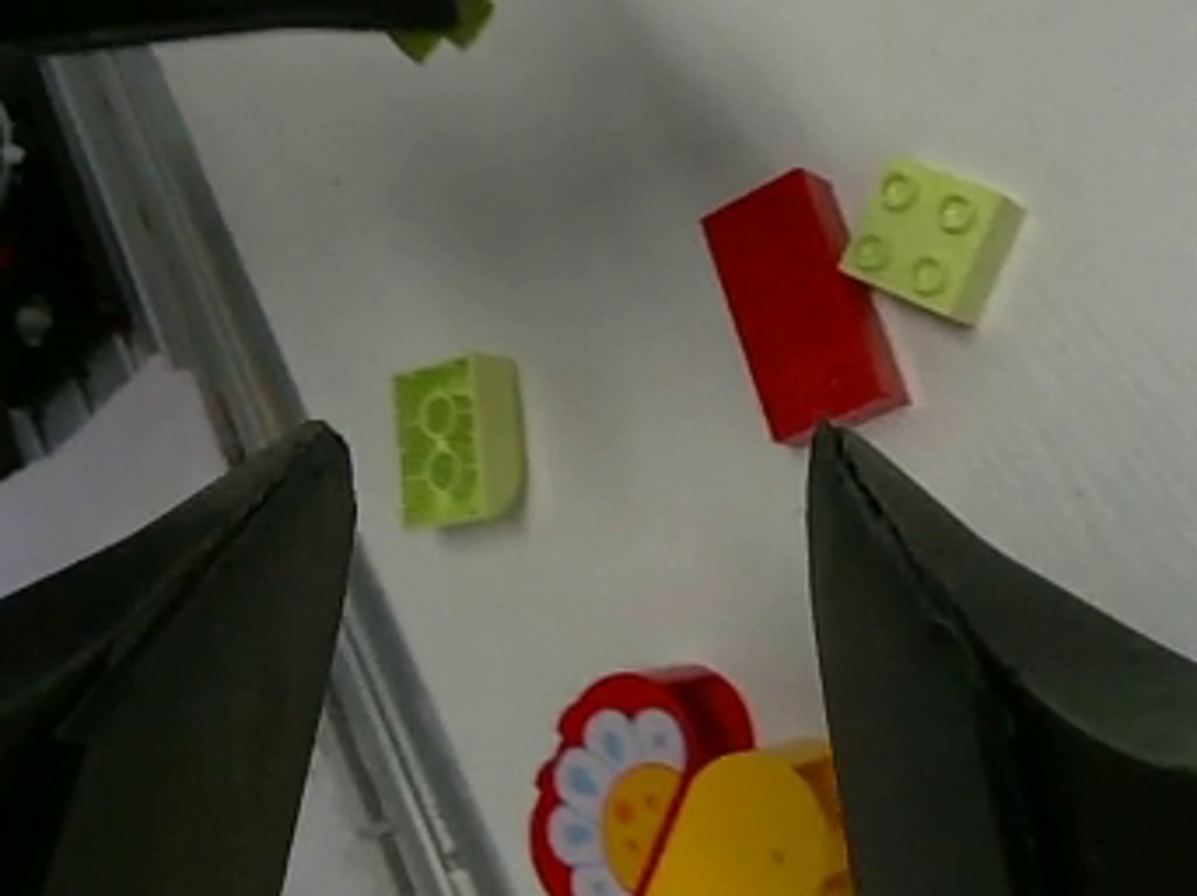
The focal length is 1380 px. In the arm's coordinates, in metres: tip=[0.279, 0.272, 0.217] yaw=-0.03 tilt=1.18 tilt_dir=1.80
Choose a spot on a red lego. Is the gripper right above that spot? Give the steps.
Red lego: pixel (820, 358)
Spot straight below the gripper: (1064, 537)
Offset right in the image ≈ -0.052 m
Offset up in the image ≈ 0.043 m
Image right, in the arm's axes = (cos(yaw), sin(yaw)) = (cos(-0.03), sin(-0.03)) = (1.000, -0.030)
Image up, in the arm's axes = (-sin(yaw), cos(yaw)) = (0.030, 1.000)
Move = offset right × image right + offset up × image up = -0.052 × (1.000, -0.030) + 0.043 × (0.030, 1.000) = (-0.051, 0.045) m
New position = tip + move = (0.279, 0.272) + (-0.051, 0.045) = (0.228, 0.317) m
Distance to move = √((-0.051)² + 0.045²) = 0.068 m
Lined up (within 0.02 m)? 0.068 ≥ 0.02, so no
